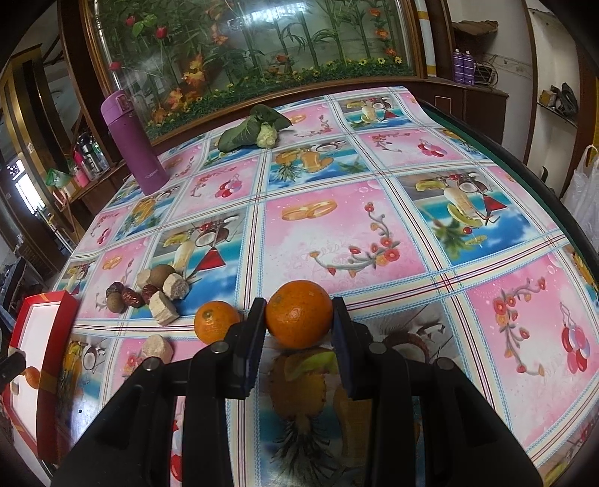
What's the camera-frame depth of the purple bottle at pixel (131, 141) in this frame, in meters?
Approximately 0.311 m.

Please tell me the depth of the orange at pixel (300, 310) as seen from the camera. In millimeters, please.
Maybe 99 mm.

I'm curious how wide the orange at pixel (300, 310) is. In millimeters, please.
About 33 mm.

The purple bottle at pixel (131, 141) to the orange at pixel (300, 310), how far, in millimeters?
I get 434 mm.

